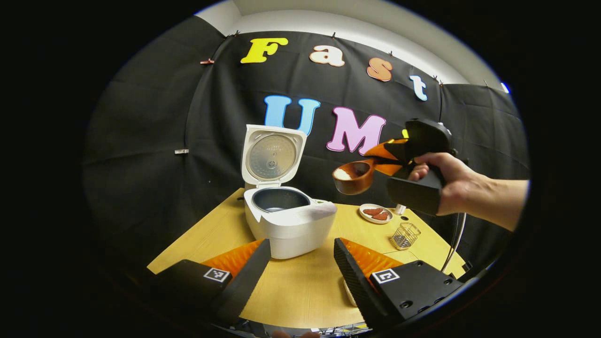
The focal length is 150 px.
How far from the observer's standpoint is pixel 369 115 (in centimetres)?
80.2

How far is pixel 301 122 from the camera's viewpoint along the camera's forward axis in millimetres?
817

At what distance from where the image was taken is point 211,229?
1.434 feet

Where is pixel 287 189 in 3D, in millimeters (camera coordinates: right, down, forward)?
(-54, 77, 593)

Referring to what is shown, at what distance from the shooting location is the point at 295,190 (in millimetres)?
588

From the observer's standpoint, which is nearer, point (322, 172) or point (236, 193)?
point (236, 193)

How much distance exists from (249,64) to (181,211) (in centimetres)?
120.5

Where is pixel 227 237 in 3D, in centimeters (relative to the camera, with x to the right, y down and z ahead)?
(-25.0, 24.9, 41.9)

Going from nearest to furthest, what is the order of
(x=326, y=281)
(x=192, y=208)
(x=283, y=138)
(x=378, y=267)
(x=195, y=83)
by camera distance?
1. (x=378, y=267)
2. (x=326, y=281)
3. (x=283, y=138)
4. (x=195, y=83)
5. (x=192, y=208)

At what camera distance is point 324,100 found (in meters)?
0.783

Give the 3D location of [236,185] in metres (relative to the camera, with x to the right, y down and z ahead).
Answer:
(-0.415, 0.097, 0.898)

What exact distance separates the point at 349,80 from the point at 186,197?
1.391 metres

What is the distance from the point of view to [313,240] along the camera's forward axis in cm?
38.4

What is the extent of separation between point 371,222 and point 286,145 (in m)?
0.582

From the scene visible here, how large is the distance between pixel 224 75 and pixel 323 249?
1.184 m

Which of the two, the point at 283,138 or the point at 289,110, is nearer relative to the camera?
the point at 283,138

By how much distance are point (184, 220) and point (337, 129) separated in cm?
124.2

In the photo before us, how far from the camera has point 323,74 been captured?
732 millimetres

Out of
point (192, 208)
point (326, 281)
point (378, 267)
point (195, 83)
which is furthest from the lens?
point (192, 208)

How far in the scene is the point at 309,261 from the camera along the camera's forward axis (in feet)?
1.228

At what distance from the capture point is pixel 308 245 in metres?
0.380

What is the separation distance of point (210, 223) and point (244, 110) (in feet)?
2.346

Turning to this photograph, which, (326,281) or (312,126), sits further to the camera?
(312,126)
